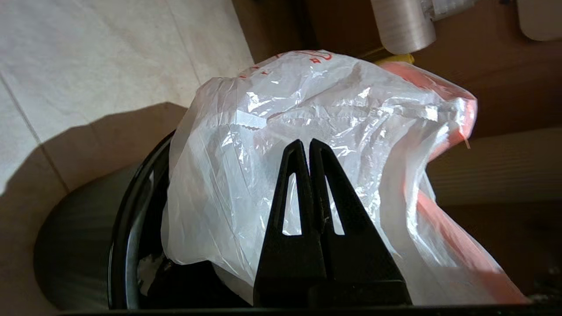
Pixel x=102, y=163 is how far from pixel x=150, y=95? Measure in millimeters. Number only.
147
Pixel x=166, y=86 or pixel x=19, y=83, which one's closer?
pixel x=19, y=83
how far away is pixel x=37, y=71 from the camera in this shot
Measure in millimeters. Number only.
370
